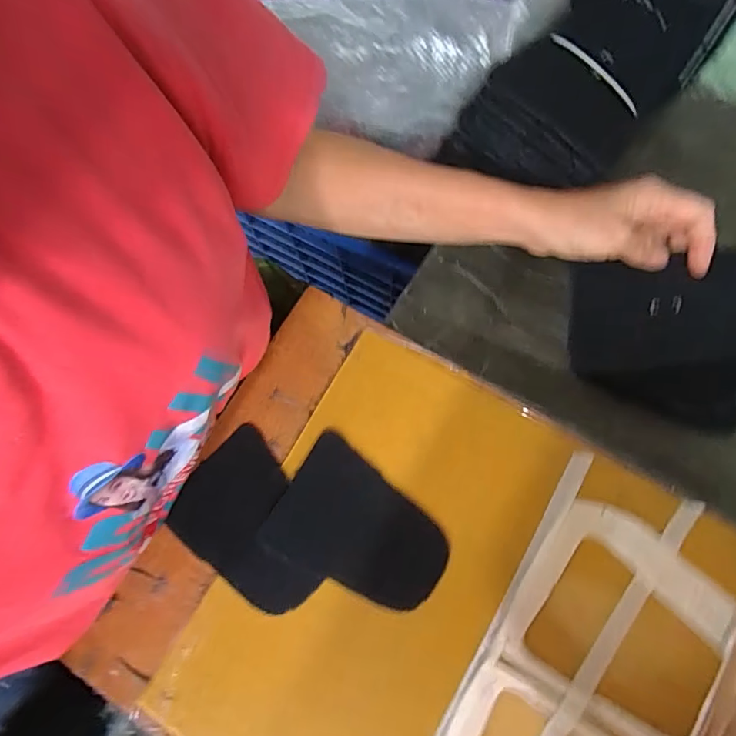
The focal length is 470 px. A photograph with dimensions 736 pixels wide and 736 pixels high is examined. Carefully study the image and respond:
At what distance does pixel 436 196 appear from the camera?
0.360 meters

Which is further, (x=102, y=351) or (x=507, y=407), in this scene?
(x=507, y=407)

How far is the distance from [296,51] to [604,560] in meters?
0.489

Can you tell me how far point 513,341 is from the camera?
1.480ft

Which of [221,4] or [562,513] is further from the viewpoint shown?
[562,513]

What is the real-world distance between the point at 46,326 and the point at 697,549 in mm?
444

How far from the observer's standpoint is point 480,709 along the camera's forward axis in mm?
343

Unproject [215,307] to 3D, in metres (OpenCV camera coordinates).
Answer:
(-0.079, -0.031, 0.244)

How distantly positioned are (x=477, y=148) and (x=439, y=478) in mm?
268

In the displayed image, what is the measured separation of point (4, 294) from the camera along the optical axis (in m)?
0.167

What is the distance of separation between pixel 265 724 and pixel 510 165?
0.464 meters

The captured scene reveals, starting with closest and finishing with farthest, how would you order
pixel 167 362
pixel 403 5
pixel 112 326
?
pixel 112 326, pixel 167 362, pixel 403 5

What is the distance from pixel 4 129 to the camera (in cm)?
15.8

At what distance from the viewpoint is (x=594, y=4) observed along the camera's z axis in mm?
342

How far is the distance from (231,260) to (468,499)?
25.8cm

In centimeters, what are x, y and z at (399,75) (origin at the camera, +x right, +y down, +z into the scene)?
(2.4, -22.3, 35.8)

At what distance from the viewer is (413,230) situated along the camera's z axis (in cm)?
38.3

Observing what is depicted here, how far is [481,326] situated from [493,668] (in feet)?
0.929

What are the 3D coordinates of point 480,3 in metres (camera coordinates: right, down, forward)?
(0.081, -0.262, 0.338)

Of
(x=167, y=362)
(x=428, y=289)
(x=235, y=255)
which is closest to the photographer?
(x=167, y=362)

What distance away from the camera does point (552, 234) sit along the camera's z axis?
337 millimetres

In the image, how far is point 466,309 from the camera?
17.87 inches

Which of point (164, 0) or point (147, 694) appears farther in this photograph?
point (147, 694)
